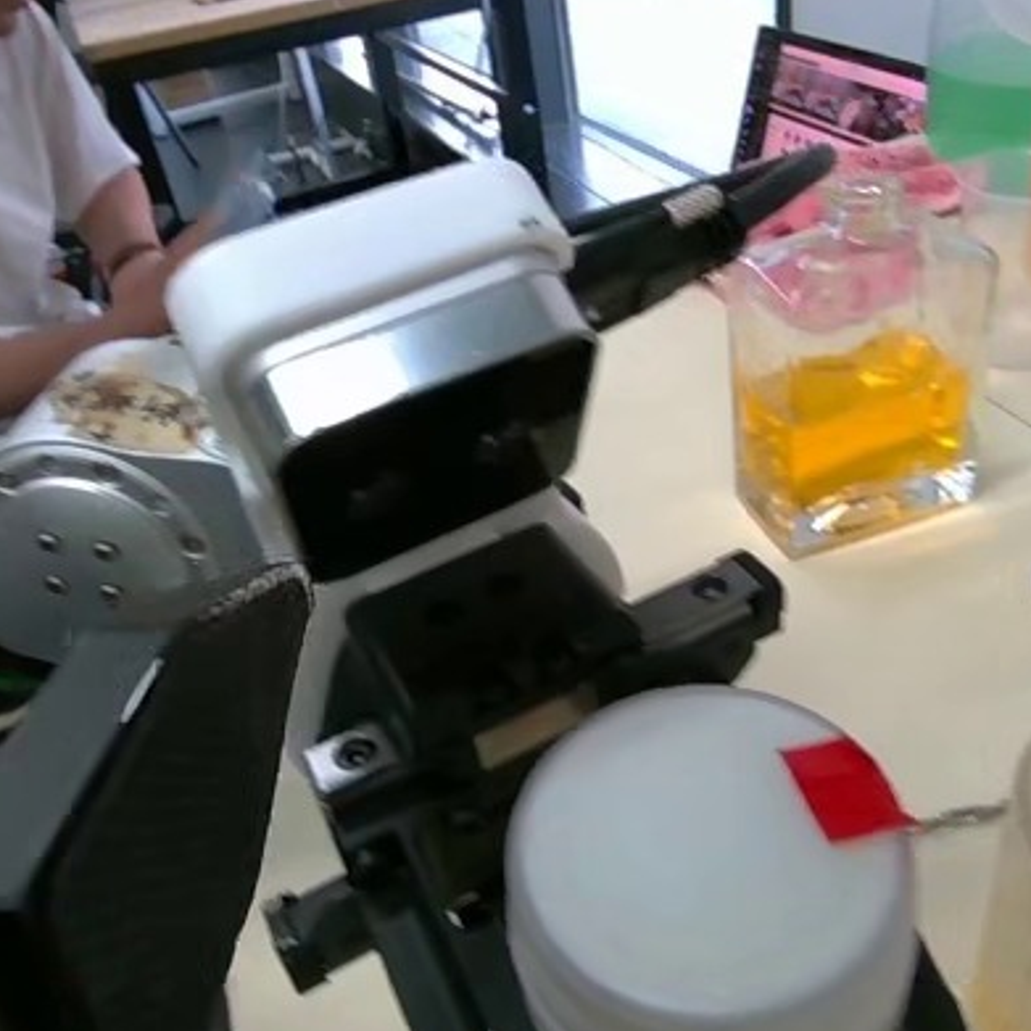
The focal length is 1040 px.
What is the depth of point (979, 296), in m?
0.393
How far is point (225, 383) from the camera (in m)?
0.108
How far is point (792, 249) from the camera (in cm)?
39.7
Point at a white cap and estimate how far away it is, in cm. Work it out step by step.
Location: (715, 961)
Edge pixels: (509, 916), (909, 900)
Apparent size = √((909 − 509)² + (916 − 900)²) = 400 px
Real size ≈ 3.5 cm
Distance from the camera = focal length × real size / apparent size = 1040 × 3.5 / 400 = 9.1 cm
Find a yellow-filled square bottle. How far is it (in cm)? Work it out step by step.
Location: (860, 309)
Edge pixels: (849, 181), (880, 530)
Apparent size = √((880 − 849)² + (530 − 181)²) = 350 px
Real size ≈ 14.3 cm
Distance from the camera = focal length × real size / apparent size = 1040 × 14.3 / 350 = 42.5 cm
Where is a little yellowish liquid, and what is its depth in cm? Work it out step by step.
Location: (855, 425)
Edge pixels: (742, 478), (969, 401)
Apparent size = √((969 − 742)² + (478 − 401)²) = 240 px
Real size ≈ 9.6 cm
Distance from the camera = focal length × real size / apparent size = 1040 × 9.6 / 240 = 41.6 cm
